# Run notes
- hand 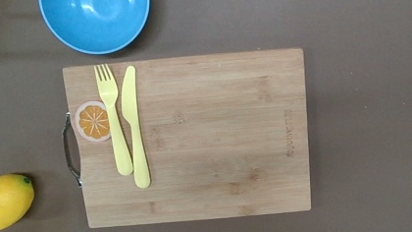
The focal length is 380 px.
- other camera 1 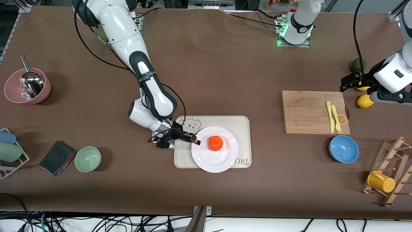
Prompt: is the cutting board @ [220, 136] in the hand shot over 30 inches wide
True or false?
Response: False

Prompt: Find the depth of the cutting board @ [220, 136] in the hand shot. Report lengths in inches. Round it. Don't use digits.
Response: Twenty-one inches

